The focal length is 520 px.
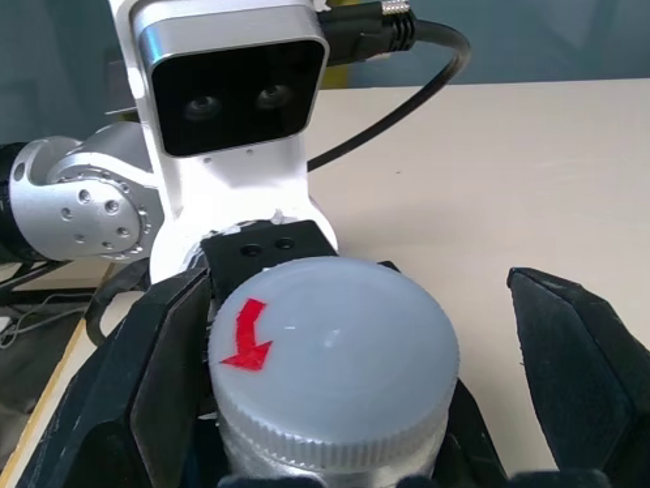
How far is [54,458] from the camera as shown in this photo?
66 mm

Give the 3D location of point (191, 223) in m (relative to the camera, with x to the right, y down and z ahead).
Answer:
(-0.043, -0.007, 0.164)

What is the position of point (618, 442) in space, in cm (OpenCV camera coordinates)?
(4.6, 3.2, 8.0)

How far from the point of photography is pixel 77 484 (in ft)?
0.211

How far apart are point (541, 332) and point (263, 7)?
10.3 centimetres

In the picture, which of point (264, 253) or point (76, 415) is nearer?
point (76, 415)

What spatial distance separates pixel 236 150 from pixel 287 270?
5.5cm

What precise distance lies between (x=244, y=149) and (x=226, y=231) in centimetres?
2.6

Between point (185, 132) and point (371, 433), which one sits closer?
point (371, 433)

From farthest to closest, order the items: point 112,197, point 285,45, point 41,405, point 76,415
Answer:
point 41,405 > point 112,197 > point 285,45 > point 76,415

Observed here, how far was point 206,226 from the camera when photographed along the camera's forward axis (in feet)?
0.534

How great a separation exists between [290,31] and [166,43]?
3.0 centimetres

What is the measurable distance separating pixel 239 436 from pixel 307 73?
90mm

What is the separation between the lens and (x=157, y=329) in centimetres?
8.8

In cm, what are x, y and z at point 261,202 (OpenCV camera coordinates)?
(-2.1, -1.4, 16.9)

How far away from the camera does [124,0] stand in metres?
0.126

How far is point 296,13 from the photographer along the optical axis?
131 mm

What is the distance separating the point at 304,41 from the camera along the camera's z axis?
12.8 centimetres

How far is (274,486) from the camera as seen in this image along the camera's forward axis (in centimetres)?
6.2

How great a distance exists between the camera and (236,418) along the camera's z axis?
9.1 cm

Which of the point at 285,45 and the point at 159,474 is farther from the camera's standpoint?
the point at 285,45

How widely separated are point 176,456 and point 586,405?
73 mm

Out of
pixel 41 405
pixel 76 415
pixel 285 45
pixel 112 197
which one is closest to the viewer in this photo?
pixel 76 415
